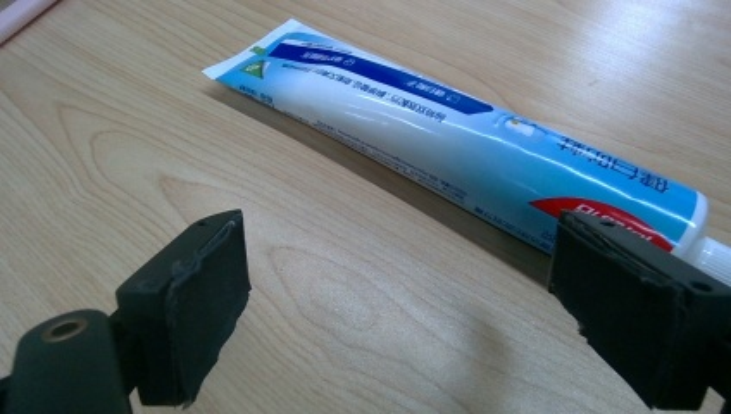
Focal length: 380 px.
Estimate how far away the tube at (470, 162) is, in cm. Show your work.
Real span ~ 3.7 cm
Edges: (454, 202), (495, 105)
Span in the image = sqrt((495 - 454)**2 + (202 - 105)**2) = 105 px
Depth = focal length * real span / span in the image = 380 * 3.7 / 105 = 13.4 cm
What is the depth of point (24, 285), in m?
0.126
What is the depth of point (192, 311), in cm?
6.7
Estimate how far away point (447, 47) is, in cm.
20.3
